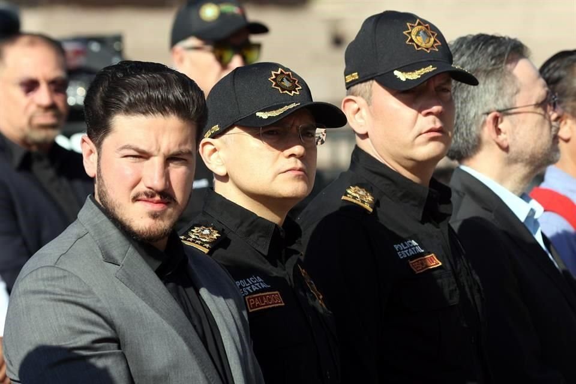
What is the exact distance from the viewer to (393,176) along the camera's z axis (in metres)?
7.99

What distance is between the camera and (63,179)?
34.7ft

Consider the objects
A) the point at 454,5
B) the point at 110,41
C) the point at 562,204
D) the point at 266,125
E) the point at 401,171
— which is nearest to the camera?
the point at 266,125

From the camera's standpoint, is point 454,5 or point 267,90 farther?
point 454,5

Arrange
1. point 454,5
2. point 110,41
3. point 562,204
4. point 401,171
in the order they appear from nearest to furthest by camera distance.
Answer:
point 401,171
point 562,204
point 110,41
point 454,5

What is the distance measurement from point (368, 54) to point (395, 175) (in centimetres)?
58

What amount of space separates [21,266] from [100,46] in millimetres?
9097

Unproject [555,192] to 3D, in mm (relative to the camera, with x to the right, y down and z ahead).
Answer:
(1399, 2, 10407)

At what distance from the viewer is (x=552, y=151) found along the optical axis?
990 cm

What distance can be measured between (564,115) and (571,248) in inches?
39.4

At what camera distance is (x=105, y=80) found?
19.2 feet

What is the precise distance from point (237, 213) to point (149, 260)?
128cm

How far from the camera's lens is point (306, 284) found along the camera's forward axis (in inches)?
272

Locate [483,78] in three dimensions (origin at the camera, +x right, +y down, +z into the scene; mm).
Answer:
(949, -552, 9662)

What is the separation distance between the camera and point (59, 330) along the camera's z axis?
508 cm

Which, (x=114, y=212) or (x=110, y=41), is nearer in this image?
(x=114, y=212)

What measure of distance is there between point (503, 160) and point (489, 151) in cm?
8

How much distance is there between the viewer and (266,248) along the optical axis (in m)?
6.81

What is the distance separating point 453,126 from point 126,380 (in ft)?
13.8

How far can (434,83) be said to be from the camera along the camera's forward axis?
26.9 feet

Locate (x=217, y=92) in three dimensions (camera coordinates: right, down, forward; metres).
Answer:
(-0.26, -0.36, 7.21)

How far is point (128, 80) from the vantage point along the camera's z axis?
19.1 feet

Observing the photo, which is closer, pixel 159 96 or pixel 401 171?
pixel 159 96
